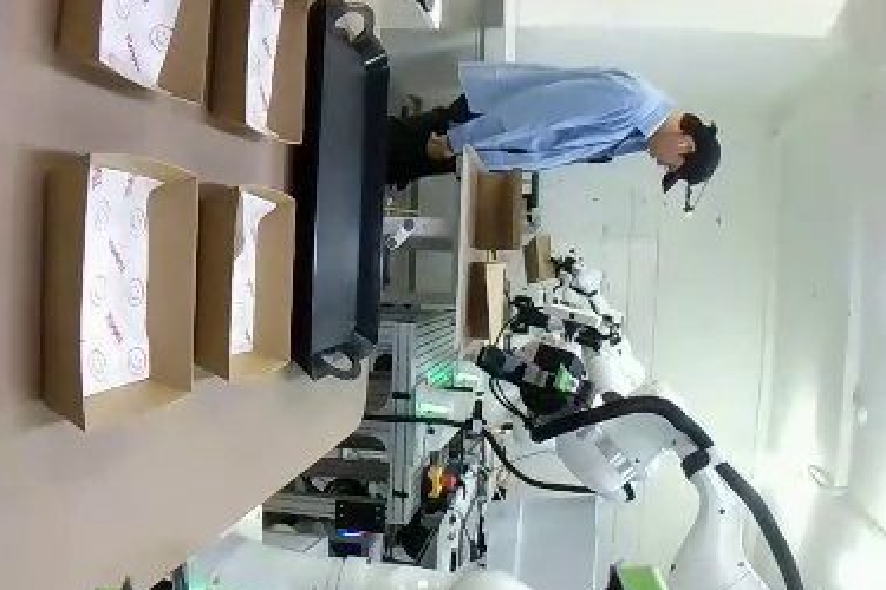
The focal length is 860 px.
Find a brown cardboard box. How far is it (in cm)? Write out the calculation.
Pixel: (173, 201)
Edge pixels: (117, 421), (122, 157)
Size in the image = √((122 − 117)² + (421 − 157)²) = 264 px
Physical size ≈ 15.6 cm
Depth = focal length × physical size / size in the image = 860 × 15.6 / 264 = 50.8 cm
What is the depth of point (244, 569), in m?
1.001
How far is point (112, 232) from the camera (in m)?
0.493
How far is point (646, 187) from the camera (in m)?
4.848
